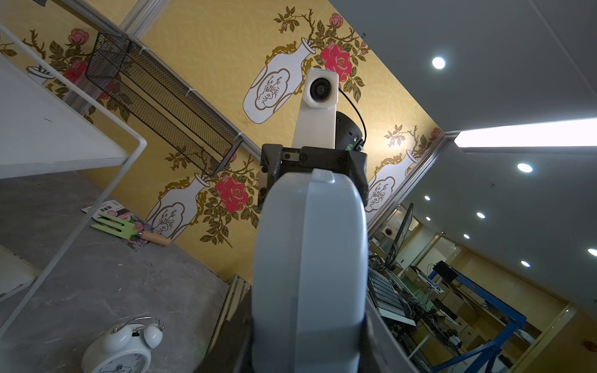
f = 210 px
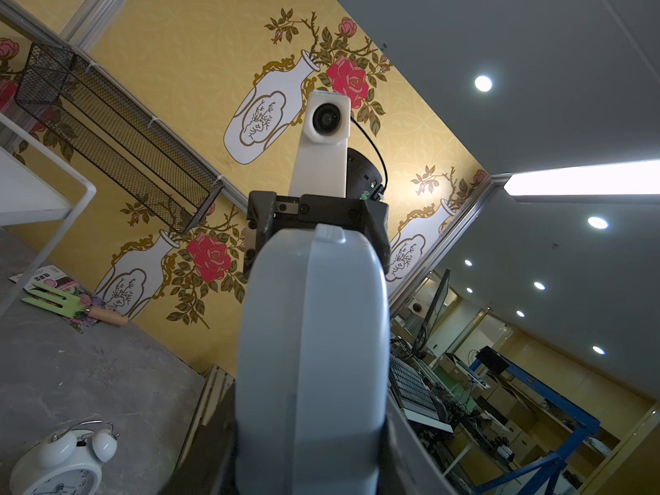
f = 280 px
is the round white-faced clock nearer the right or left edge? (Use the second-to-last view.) Left.
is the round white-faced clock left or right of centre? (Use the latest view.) Left.
